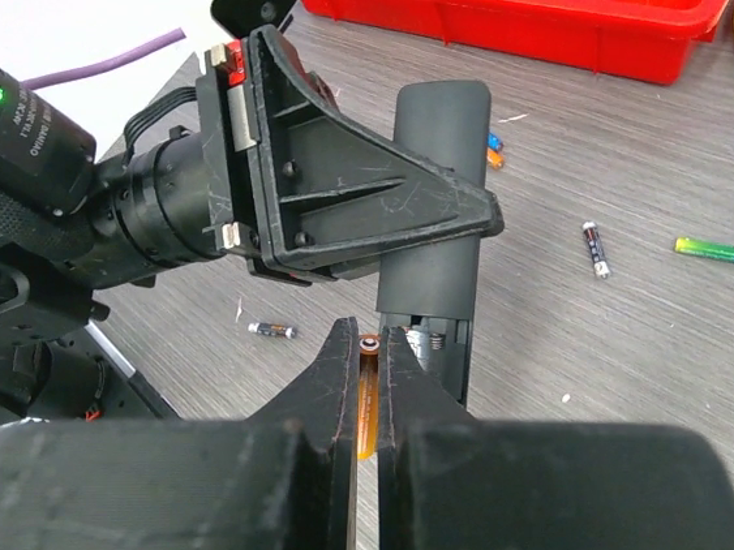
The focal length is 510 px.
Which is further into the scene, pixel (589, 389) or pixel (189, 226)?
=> Pixel (589, 389).
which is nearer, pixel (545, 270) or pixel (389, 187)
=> Pixel (389, 187).
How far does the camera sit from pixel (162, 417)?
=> Approximately 43.8 cm.
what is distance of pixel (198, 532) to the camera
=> Approximately 3.3 cm.
